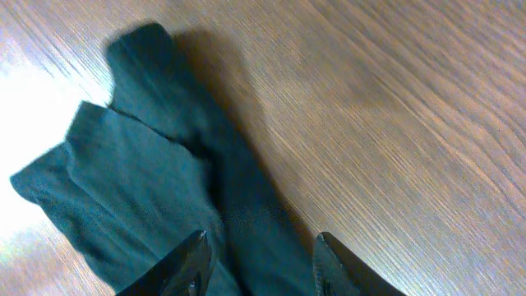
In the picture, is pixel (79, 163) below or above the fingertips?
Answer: above
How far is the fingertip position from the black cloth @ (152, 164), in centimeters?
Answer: 10.8 centimeters
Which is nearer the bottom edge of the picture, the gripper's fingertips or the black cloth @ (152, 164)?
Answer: the gripper's fingertips
